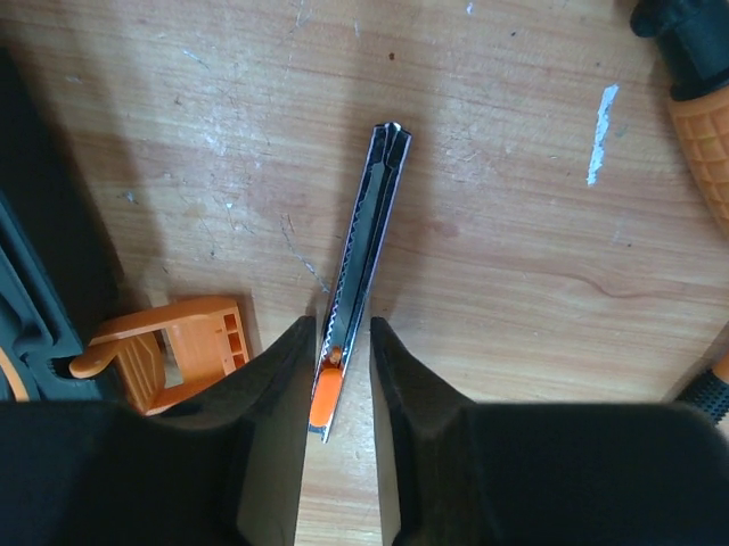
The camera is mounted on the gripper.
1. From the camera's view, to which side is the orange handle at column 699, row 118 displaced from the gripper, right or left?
right
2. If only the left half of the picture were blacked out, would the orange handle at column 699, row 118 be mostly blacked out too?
no
